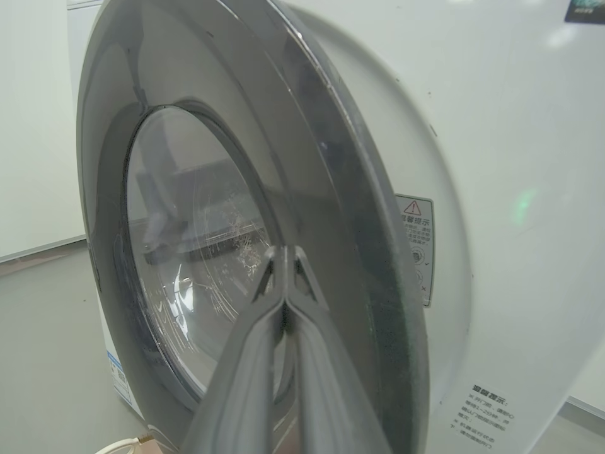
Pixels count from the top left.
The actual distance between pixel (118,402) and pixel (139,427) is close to 0.086 metres.
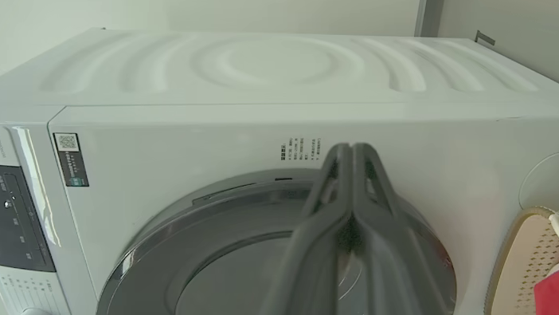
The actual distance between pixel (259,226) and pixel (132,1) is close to 0.718 metres.
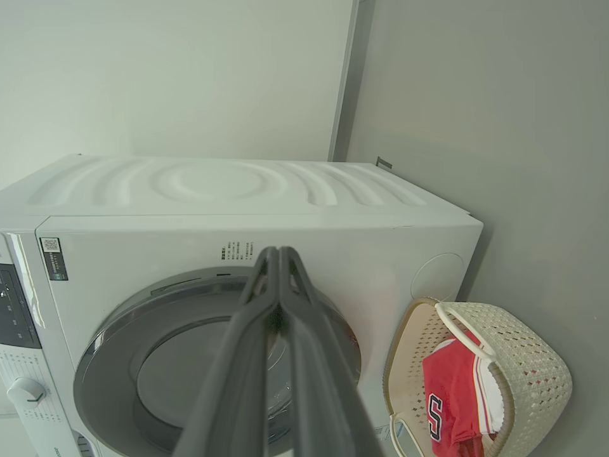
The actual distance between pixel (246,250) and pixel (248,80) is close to 0.664 metres.
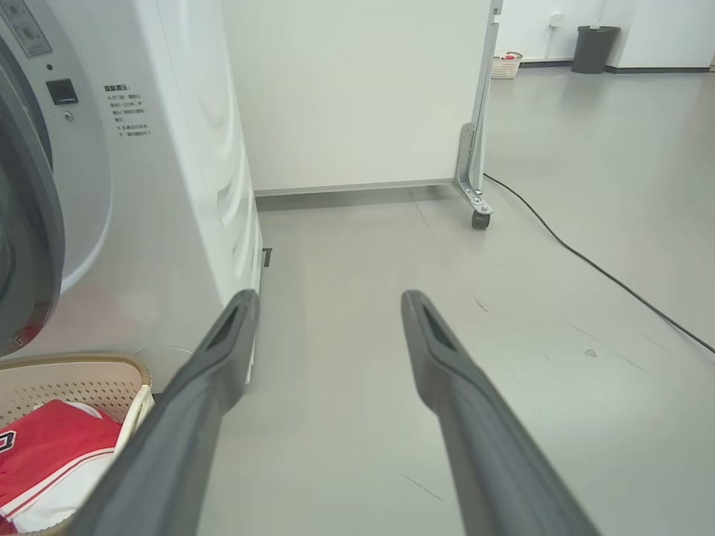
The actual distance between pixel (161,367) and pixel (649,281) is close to 0.987 metres.
